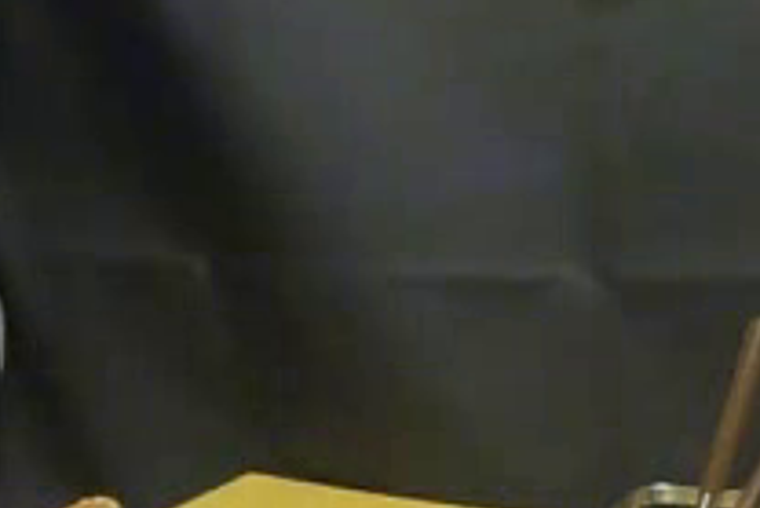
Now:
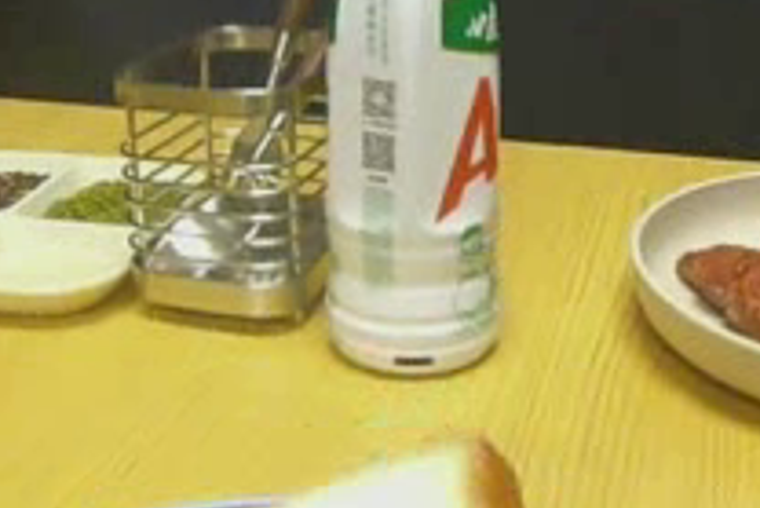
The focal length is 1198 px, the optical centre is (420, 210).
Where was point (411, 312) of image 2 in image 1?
out of view
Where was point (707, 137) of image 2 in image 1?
out of view
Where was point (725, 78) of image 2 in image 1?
out of view
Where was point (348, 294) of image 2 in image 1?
out of view
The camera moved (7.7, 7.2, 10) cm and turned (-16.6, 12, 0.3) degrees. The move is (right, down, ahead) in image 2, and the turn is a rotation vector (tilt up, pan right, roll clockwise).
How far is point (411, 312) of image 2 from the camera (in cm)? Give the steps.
Match in image 1: out of view, so can't triangulate
Depth by eye ≈ 41.8 cm
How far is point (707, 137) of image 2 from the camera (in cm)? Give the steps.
Match in image 1: out of view, so can't triangulate
Depth by eye ≈ 73.8 cm
